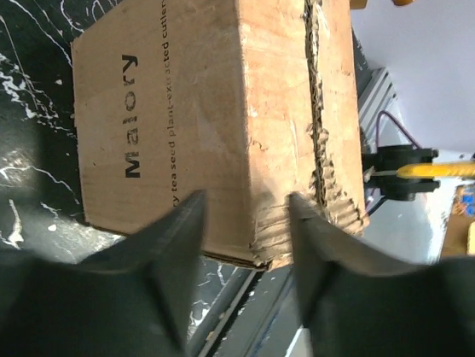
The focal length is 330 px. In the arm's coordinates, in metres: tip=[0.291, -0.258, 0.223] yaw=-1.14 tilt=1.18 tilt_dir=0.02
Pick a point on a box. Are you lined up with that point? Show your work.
Box: pixel (215, 85)
Where the gripper would land if lowered straight down: (241, 198)
Error right in the picture ≈ -0.011 m
Error up in the picture ≈ 0.052 m
Picture right, in the arm's axes = (cos(yaw), sin(yaw)) = (cos(-1.14), sin(-1.14)) = (0.418, -0.909)
Picture up, in the arm's axes = (-sin(yaw), cos(yaw)) = (0.909, 0.418)
Move = error right × picture right + error up × picture up = -0.011 × (0.418, -0.909) + 0.052 × (0.909, 0.418) = (0.043, 0.032) m
New position = tip + move = (0.291, -0.258) + (0.043, 0.032) = (0.334, -0.226) m
Length of the move = √(0.043² + 0.032²) = 0.054 m
Lined up (within 0.02 m)? 0.054 ≥ 0.02, so no
